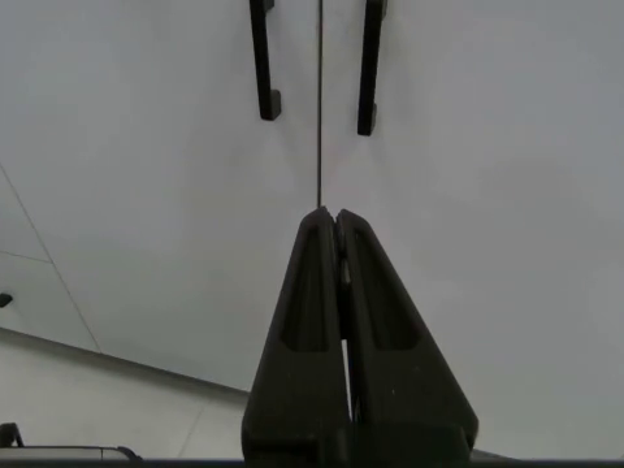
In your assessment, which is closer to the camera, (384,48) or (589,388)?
(384,48)

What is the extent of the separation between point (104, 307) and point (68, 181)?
22.8 centimetres

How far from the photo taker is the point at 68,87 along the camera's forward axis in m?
0.397

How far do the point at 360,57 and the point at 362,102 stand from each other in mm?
35

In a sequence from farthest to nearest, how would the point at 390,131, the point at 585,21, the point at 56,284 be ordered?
the point at 56,284 > the point at 390,131 > the point at 585,21

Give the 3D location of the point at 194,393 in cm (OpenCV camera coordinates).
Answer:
(-21.5, 29.1, 76.7)

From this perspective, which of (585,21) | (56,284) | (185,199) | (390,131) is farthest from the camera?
(56,284)

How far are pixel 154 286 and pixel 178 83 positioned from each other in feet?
0.971

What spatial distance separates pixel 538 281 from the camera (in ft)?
1.317

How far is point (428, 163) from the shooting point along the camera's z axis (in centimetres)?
35.4

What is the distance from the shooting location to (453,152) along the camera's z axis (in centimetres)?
34.3

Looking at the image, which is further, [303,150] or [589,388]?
[589,388]

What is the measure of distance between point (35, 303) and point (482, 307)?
667 millimetres

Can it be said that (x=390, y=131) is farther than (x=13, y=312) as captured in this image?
No

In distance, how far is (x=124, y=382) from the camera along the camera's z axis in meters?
0.785

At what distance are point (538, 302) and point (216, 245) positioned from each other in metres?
0.341

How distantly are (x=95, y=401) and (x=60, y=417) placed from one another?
6.1 cm

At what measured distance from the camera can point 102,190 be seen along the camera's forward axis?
47.2cm

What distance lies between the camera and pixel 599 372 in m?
0.456

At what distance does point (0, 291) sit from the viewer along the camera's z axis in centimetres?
68.6

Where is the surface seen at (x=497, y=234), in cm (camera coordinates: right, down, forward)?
(16.4, 0.1, 38.0)

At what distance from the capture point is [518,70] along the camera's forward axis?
295 mm

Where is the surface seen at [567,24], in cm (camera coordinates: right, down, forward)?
(16.2, -13.4, 27.2)
